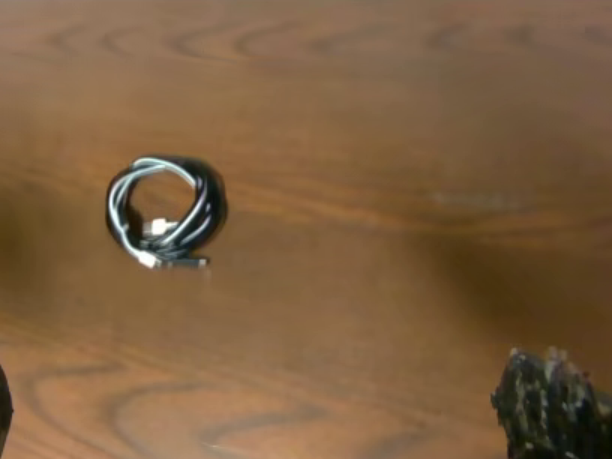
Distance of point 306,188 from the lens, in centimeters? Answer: I'd say 52.6 centimeters.
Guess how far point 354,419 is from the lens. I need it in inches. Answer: About 16.6 inches.
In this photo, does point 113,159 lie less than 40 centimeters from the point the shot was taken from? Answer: no
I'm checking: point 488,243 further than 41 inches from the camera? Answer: no
